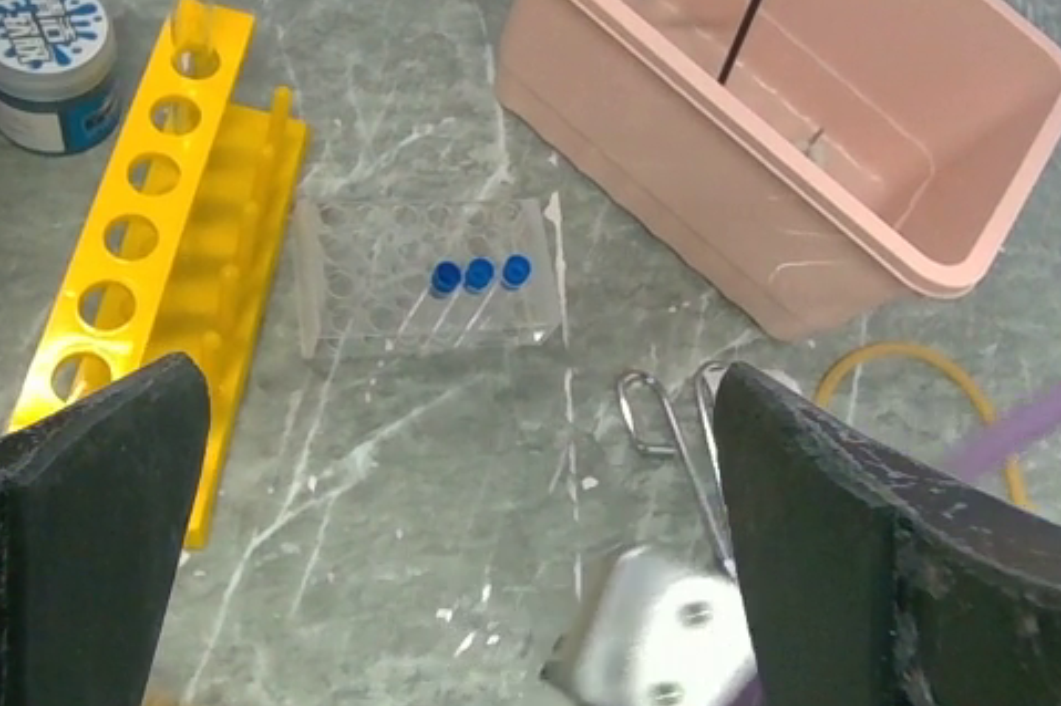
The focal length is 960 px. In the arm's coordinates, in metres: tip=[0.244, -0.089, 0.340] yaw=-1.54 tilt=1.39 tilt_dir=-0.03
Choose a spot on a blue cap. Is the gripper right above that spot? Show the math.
Blue cap: at (517, 268)
Going straight down, the gripper lands at: (262, 634)
Error right in the picture ≈ 0.092 m
Error up in the picture ≈ 0.156 m
Picture right, in the arm's axes = (cos(yaw), sin(yaw)) = (cos(-1.54), sin(-1.54)) = (0.031, -1.000)
Picture up, in the arm's axes = (-sin(yaw), cos(yaw)) = (1.000, 0.031)
Move = error right * picture right + error up * picture up = 0.092 * (0.031, -1.000) + 0.156 * (1.000, 0.031) = (0.159, -0.087) m
New position = tip + move = (0.244, -0.089) + (0.159, -0.087) = (0.403, -0.176) m
Distance to move = sqrt(0.159^2 + (-0.087)^2) = 0.181 m
Lined up (within 0.02 m)? 0.181 >= 0.02, so no
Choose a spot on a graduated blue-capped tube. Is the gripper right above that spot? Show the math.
Graduated blue-capped tube: at (444, 279)
Going straight down, the gripper lands at: (262, 634)
Error right in the picture ≈ 0.056 m
Error up in the picture ≈ 0.144 m
Picture right, in the arm's axes = (cos(yaw), sin(yaw)) = (cos(-1.54), sin(-1.54)) = (0.031, -1.000)
Picture up, in the arm's axes = (-sin(yaw), cos(yaw)) = (1.000, 0.031)
Move = error right * picture right + error up * picture up = 0.056 * (0.031, -1.000) + 0.144 * (1.000, 0.031) = (0.146, -0.052) m
New position = tip + move = (0.244, -0.089) + (0.146, -0.052) = (0.390, -0.141) m
Distance to move = sqrt(0.146^2 + (-0.052)^2) = 0.155 m
Lined up (within 0.02 m)? 0.155 >= 0.02, so no
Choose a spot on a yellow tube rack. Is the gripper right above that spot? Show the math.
Yellow tube rack: at (198, 147)
Going straight down, the gripper lands at: (262, 634)
Error right in the picture ≈ -0.059 m
Error up in the picture ≈ 0.190 m
Picture right, in the arm's axes = (cos(yaw), sin(yaw)) = (cos(-1.54), sin(-1.54)) = (0.031, -1.000)
Picture up, in the arm's axes = (-sin(yaw), cos(yaw)) = (1.000, 0.031)
Move = error right * picture right + error up * picture up = -0.059 * (0.031, -1.000) + 0.190 * (1.000, 0.031) = (0.188, 0.065) m
New position = tip + move = (0.244, -0.089) + (0.188, 0.065) = (0.432, -0.024) m
Distance to move = sqrt(0.188^2 + 0.065^2) = 0.199 m
Lined up (within 0.02 m)? 0.199 >= 0.02, so no
